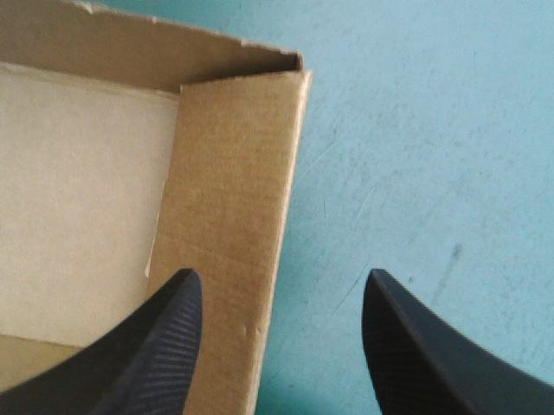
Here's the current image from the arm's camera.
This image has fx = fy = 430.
Prompt: Distance, please: fingertips to the box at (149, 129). Roughly is fine. Reply in plain English.
Response: The gap is 19 cm.

